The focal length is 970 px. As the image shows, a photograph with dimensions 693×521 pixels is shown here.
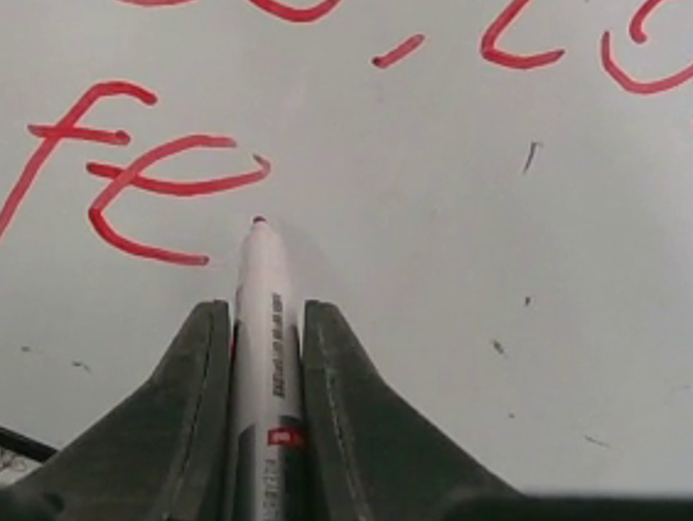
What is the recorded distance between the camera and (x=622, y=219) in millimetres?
201

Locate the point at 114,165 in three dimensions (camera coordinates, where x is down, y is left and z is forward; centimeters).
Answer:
(-2.0, 4.9, 20.1)

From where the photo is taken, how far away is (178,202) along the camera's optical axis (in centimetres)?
20.3

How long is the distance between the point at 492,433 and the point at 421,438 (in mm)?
130

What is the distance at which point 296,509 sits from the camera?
0.327 feet

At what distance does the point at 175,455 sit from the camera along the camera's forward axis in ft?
0.290

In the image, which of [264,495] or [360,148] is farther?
[360,148]

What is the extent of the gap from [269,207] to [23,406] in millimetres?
84

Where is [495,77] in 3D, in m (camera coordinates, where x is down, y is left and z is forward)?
(-0.036, -0.029, 0.189)

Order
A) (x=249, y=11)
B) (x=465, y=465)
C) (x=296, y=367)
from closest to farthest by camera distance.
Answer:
(x=465, y=465) < (x=296, y=367) < (x=249, y=11)

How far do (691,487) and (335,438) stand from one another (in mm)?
158

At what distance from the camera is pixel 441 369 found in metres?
0.214

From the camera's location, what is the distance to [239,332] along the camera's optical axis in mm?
136

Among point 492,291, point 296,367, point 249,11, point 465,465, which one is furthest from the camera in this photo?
point 492,291

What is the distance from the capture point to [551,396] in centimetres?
21.7

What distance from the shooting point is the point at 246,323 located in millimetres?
137

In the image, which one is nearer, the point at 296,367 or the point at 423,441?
the point at 423,441

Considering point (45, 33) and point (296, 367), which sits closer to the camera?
point (296, 367)

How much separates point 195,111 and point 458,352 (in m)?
0.076

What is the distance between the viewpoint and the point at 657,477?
0.742 ft

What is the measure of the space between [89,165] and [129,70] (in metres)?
0.024

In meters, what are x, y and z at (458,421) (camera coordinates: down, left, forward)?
(0.035, -0.024, 0.219)

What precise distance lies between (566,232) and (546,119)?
0.081ft
